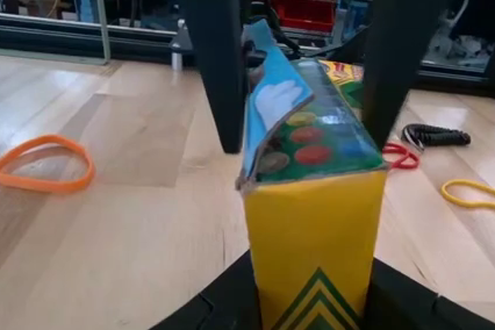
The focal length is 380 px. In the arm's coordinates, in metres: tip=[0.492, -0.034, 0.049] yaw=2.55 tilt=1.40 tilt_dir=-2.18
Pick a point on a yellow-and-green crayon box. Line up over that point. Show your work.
Yellow-and-green crayon box: pixel (310, 183)
Where the gripper would land: (308, 268)
Error right in the picture ≈ -0.007 m
Error up in the picture ≈ -0.027 m, after correcting for the viewing angle (in raw pixels, the point is above the landing spot)
Picture right, in the arm's axes = (cos(yaw), sin(yaw)) = (cos(2.55), sin(2.55)) = (-0.830, 0.558)
Picture up, in the arm's axes = (-sin(yaw), cos(yaw)) = (-0.558, -0.830)
Move = error right · picture right + error up · picture up = -0.007 · (-0.830, 0.558) + (-0.027) · (-0.558, -0.830) = (0.021, 0.019) m
New position = tip + move = (0.492, -0.034) + (0.021, 0.019) = (0.513, -0.015) m
Length of the move = √(0.021² + 0.019²) = 0.028 m
Already lined up (within 0.02 m)? 0.028 ≥ 0.02, so no
